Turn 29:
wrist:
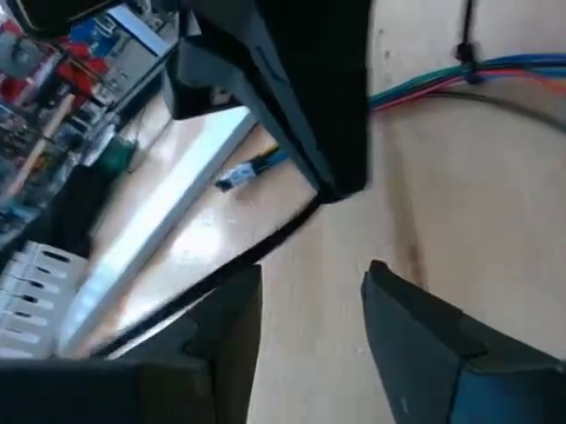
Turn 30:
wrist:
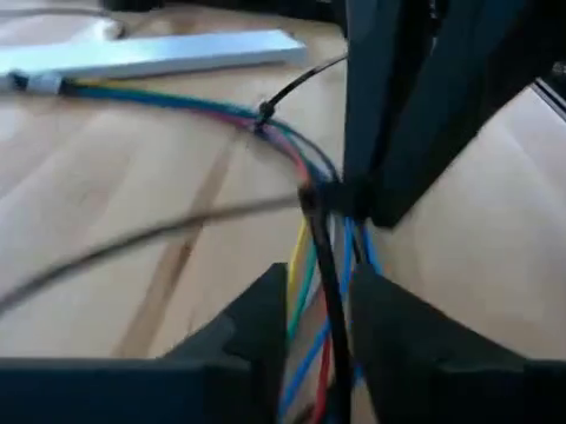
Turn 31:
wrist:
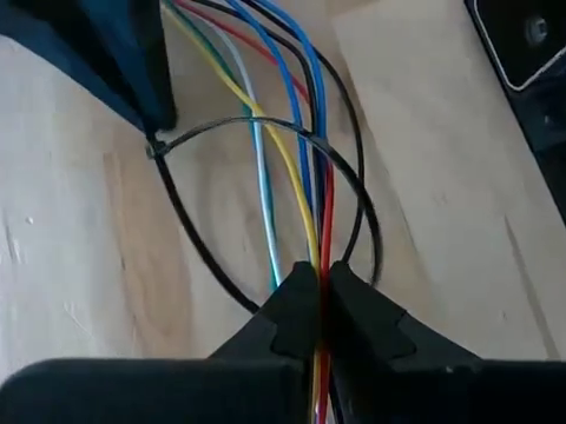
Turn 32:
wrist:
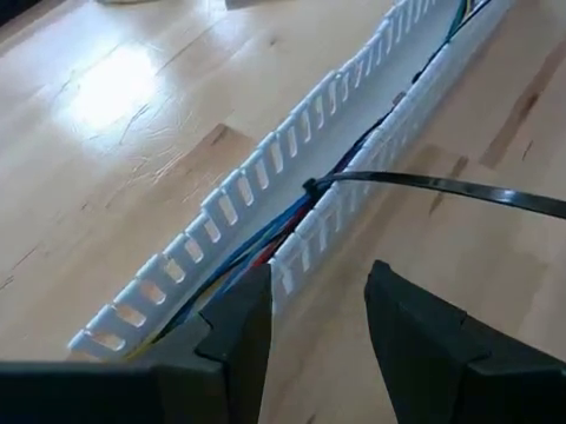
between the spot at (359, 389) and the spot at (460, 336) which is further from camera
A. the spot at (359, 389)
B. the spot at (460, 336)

A. the spot at (359, 389)

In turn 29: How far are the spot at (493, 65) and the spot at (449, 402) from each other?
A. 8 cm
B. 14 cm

B. 14 cm

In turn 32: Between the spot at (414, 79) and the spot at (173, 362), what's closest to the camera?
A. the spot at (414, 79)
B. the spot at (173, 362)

B. the spot at (173, 362)

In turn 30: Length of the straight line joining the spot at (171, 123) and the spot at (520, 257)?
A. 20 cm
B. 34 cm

A. 20 cm

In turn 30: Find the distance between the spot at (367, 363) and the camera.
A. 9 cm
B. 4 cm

A. 9 cm

